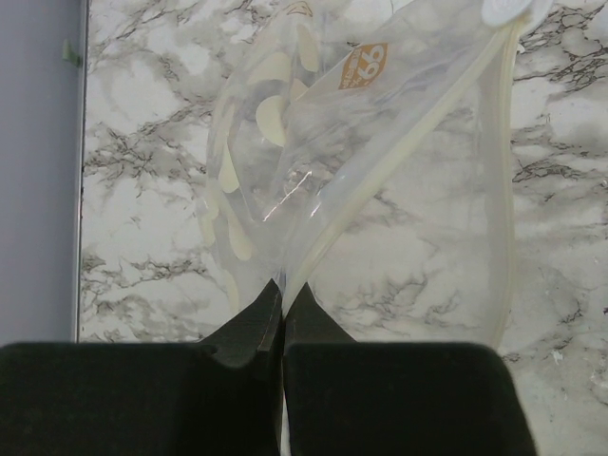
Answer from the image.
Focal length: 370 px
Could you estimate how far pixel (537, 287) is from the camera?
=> 26.3 centimeters
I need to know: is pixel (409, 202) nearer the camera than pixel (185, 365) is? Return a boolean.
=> False
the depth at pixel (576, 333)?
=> 25.3 centimeters
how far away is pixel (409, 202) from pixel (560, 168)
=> 10.6 centimeters
